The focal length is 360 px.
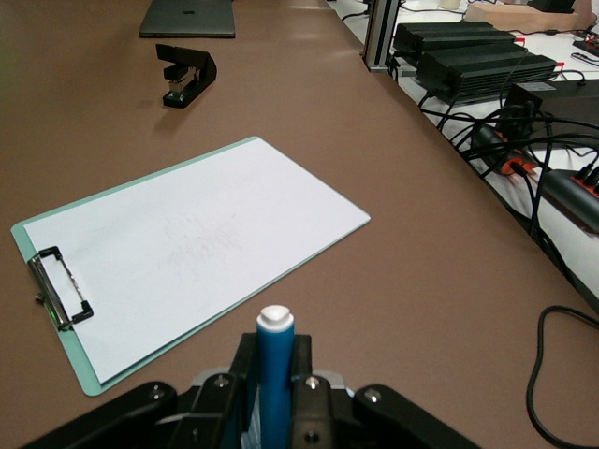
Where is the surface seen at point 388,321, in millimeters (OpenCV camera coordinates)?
(76, 83, 316)

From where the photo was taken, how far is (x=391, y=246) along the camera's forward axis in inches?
15.05

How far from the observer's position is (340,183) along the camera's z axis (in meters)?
0.45

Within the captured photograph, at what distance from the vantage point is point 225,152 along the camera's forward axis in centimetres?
48.6

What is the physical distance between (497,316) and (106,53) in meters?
0.81

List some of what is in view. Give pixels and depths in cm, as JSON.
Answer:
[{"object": "blue marker", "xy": [275, 360], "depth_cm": 14.7}]

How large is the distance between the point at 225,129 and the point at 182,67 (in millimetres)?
127

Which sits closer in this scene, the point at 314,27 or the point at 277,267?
the point at 277,267

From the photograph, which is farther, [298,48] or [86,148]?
[298,48]

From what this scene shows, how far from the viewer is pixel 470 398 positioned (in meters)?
0.27

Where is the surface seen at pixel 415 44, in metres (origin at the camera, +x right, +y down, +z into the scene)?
(0.244, -0.392, 0.775)

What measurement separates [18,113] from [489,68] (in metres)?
0.78

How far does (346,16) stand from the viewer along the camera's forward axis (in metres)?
1.02

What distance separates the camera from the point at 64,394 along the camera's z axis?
254 mm

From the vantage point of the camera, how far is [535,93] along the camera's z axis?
0.52m

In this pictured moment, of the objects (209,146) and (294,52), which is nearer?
(209,146)

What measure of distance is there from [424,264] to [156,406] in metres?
0.31

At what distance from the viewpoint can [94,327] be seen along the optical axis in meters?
0.29
